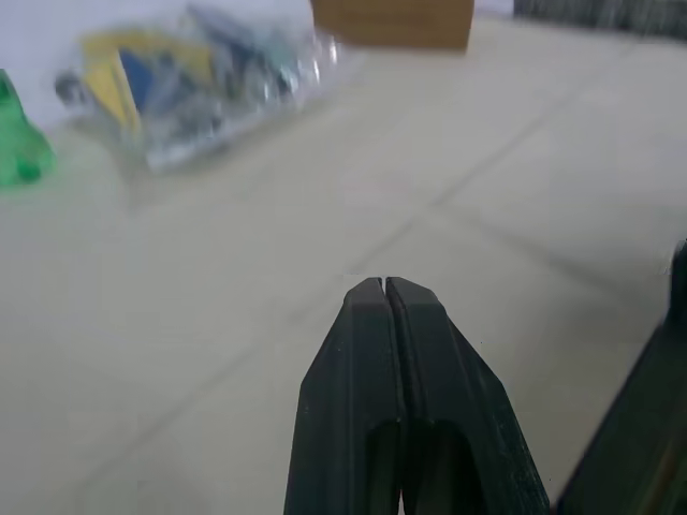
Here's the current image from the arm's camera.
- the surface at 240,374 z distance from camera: 23.3 centimeters
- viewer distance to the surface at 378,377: 6.2 centimeters
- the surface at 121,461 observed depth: 20.0 centimeters
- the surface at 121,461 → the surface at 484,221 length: 26.7 centimeters
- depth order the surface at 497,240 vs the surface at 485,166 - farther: the surface at 485,166
